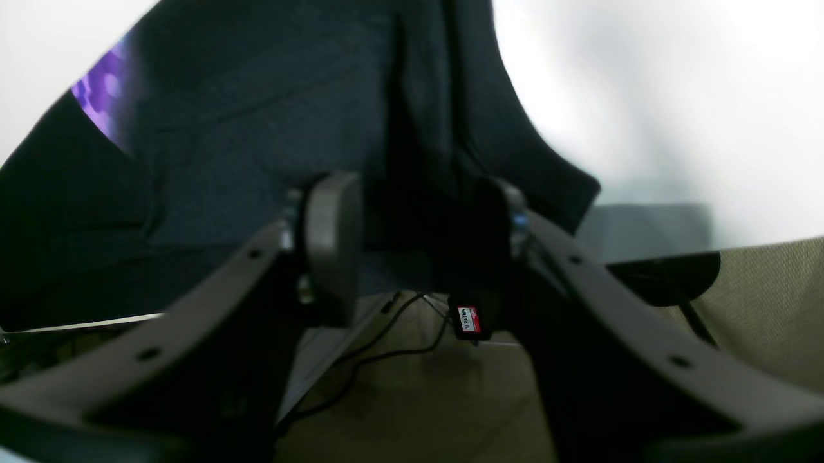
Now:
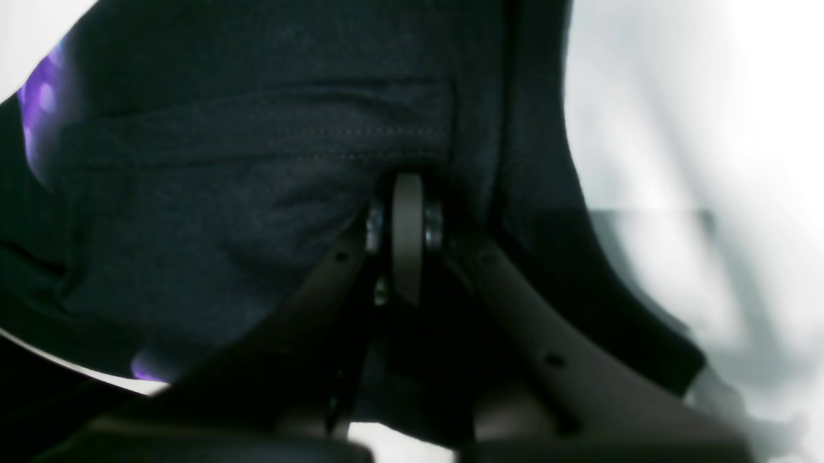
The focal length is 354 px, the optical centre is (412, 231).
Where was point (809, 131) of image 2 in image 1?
out of view
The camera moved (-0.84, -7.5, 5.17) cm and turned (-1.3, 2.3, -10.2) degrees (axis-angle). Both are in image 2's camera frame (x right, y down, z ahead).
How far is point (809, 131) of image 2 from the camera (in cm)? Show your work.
In image 1: out of view, so can't triangulate
Estimated depth: about 8.2 cm
